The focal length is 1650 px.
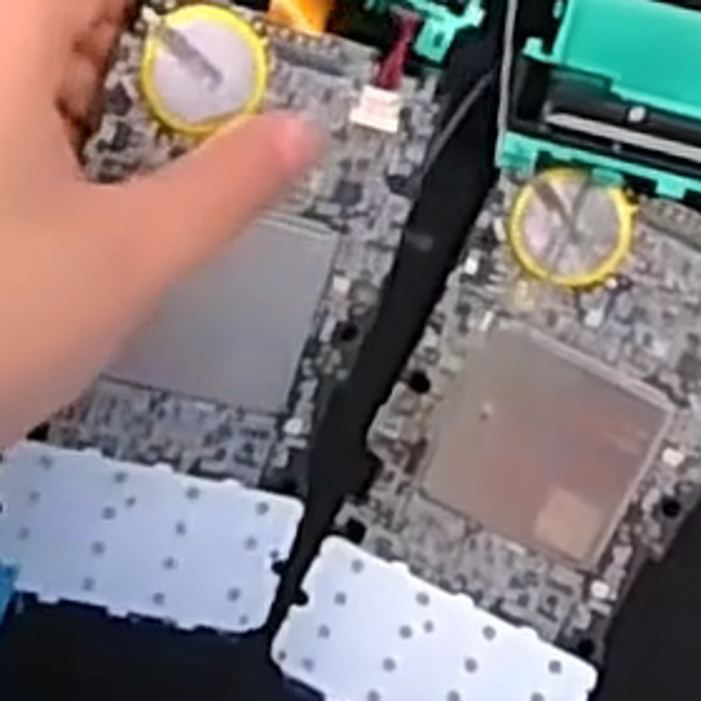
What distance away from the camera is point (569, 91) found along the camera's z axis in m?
0.334

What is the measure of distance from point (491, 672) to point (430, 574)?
25 mm

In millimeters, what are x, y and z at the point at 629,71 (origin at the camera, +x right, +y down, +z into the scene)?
(56, -56, 338)

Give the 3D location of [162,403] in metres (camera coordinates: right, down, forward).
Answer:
(-0.039, 0.011, 0.343)

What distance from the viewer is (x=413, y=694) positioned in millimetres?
362

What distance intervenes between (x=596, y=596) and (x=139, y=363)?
10.9 cm

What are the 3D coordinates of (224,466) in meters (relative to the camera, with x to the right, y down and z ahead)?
(-0.027, 0.025, 0.351)

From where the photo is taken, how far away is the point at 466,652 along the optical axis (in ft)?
1.179

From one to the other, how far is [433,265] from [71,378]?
9.3 cm

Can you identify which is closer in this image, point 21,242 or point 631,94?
point 21,242

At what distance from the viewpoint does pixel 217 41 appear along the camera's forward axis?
0.319m

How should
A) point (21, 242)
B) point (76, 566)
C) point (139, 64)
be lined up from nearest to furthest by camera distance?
point (21, 242), point (139, 64), point (76, 566)

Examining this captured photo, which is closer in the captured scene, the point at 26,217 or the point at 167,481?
the point at 26,217

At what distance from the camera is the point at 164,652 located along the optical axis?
382mm

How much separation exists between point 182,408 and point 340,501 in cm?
4.2

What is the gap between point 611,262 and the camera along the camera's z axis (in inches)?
13.54

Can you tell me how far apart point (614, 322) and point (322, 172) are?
0.069 meters

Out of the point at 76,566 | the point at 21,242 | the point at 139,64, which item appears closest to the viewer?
the point at 21,242

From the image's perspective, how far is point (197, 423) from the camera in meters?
0.346

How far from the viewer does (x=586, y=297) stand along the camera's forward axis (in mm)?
346

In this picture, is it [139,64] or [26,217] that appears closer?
[26,217]

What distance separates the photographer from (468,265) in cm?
34.8

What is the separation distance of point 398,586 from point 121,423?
7.1 cm
